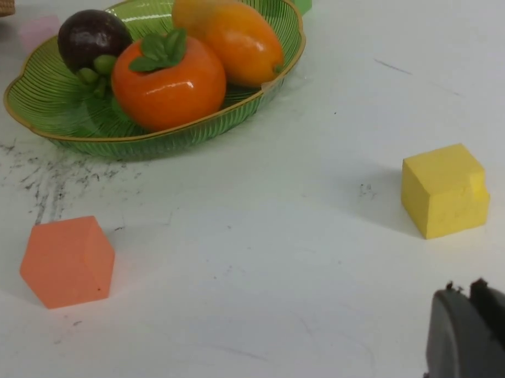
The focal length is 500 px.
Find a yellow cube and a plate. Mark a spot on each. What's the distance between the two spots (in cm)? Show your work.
Yellow cube: at (444, 189), depth ~ 25.6 cm
Plate: at (72, 117), depth ~ 41.4 cm
Difference in the image plane ~ 26.1 cm
Depth difference = 41.4 - 25.6 = 15.8 cm
Total distance = sqrt(difference in the image plane**2 + depth difference**2) = sqrt(26.1**2 + 15.8**2) = 30.5 cm
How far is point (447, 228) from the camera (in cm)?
27.6
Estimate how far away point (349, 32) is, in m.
0.47
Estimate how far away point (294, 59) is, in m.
0.36
